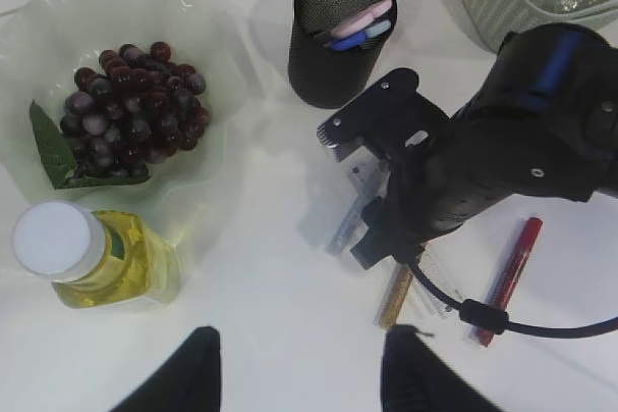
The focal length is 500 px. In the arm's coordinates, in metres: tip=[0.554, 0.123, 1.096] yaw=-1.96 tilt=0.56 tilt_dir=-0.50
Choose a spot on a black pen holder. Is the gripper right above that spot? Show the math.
Black pen holder: pixel (329, 80)
Spot straight below the gripper: (269, 334)
Gap right in the picture: about 0.046 m
Gap up in the picture: about 0.219 m
Picture right, in the arm's axes = (cos(yaw), sin(yaw)) = (cos(-1.96), sin(-1.96)) = (-0.379, -0.925)
Picture up, in the arm's axes = (-sin(yaw), cos(yaw)) = (0.925, -0.379)
Move = gap right * picture right + gap up * picture up = 0.046 * (-0.379, -0.925) + 0.219 * (0.925, -0.379) = (0.185, -0.126) m
Target = tip + move = (0.554, 0.123) + (0.185, -0.126) = (0.739, -0.003) m
Distance to move = sqrt(0.185^2 + (-0.126)^2) = 0.224 m
Lined up (within 0.02 m)? 0.224 >= 0.02, so no
